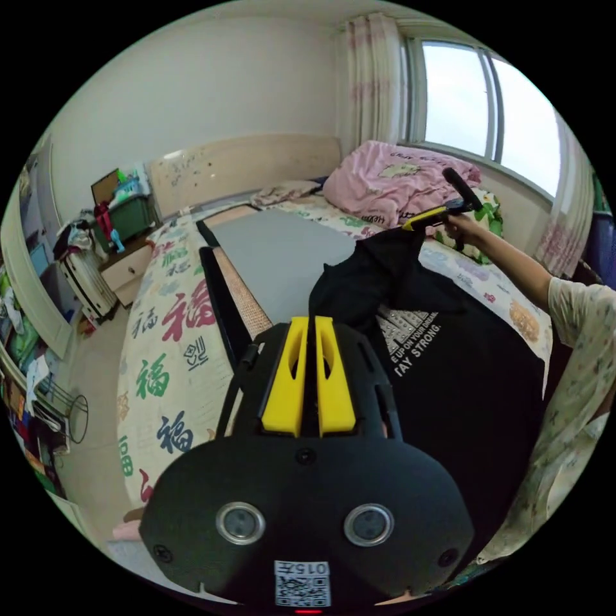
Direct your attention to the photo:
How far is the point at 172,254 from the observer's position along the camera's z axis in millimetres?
901

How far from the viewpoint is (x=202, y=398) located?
1.112 feet

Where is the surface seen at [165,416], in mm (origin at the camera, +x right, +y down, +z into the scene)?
(-343, 255, 301)

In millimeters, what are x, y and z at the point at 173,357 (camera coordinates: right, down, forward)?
(-376, 136, 412)

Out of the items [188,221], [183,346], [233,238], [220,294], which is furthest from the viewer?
[188,221]

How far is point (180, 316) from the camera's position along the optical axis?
0.526 m

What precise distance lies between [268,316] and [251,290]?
0.142 metres

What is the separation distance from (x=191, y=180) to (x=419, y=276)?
7.524 ft

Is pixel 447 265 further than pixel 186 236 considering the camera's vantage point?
No

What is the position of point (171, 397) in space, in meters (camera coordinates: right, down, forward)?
(-0.339, 0.216, 0.337)

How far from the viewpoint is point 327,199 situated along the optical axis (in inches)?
56.45

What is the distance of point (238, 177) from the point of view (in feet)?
5.539

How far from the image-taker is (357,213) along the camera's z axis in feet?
3.765

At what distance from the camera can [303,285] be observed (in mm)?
601

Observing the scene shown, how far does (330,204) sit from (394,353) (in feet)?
4.693

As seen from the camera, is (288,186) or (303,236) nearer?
(303,236)

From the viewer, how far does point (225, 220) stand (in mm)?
1239

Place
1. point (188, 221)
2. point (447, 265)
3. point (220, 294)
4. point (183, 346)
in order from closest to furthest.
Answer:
point (183, 346) → point (220, 294) → point (447, 265) → point (188, 221)

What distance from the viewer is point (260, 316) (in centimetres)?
50.1

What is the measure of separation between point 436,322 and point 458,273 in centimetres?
45.4

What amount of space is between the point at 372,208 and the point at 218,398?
126.9cm

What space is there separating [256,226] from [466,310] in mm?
1171
